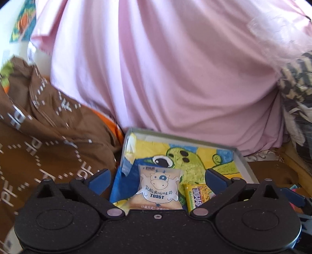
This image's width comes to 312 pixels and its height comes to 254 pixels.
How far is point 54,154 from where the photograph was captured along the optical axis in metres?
0.191

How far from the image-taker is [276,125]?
1.444 feet

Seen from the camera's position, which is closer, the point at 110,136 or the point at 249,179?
the point at 110,136

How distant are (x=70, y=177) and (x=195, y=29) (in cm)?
44.3

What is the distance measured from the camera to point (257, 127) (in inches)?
17.71

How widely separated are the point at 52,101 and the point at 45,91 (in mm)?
28

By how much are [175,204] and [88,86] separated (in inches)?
12.96

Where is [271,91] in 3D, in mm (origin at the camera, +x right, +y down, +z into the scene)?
(435, -141, 418)

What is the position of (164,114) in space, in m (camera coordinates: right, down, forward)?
(0.022, -0.033, 0.383)

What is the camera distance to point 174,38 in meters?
0.337

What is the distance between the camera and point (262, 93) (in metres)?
0.399

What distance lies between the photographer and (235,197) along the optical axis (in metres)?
0.071

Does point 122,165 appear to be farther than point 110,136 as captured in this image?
No

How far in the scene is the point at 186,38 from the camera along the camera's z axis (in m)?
0.345

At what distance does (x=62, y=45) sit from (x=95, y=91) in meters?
0.166

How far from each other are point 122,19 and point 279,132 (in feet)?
2.204

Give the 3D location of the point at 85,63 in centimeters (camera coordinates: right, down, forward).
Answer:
(-18.2, -16.5, 32.3)

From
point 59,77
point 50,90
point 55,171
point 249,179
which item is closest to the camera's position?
point 55,171

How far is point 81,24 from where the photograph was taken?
0.280m

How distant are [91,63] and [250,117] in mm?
521

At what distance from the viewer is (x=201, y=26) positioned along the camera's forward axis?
32.7cm

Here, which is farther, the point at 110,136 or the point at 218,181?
the point at 110,136

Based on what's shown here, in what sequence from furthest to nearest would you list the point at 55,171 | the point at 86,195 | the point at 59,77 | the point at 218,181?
the point at 59,77 > the point at 55,171 > the point at 218,181 > the point at 86,195
